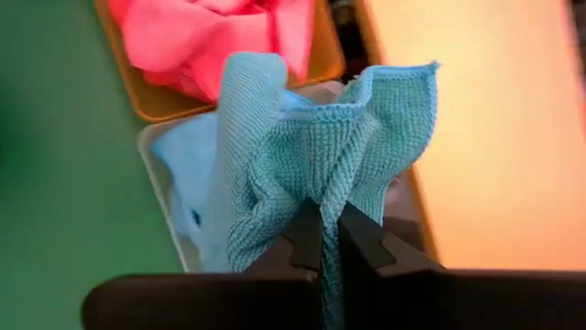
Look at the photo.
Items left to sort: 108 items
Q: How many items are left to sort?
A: There are 108 items left to sort.
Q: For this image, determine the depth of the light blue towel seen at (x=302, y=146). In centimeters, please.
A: 10.0
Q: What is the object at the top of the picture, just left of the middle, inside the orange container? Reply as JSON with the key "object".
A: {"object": "pink cloth"}
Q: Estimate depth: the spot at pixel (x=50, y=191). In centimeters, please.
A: 29.9
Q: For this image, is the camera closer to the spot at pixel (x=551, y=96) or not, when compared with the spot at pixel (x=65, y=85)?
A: No
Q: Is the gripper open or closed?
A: Closed, pinching something
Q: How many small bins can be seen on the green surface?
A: There are two small bins.
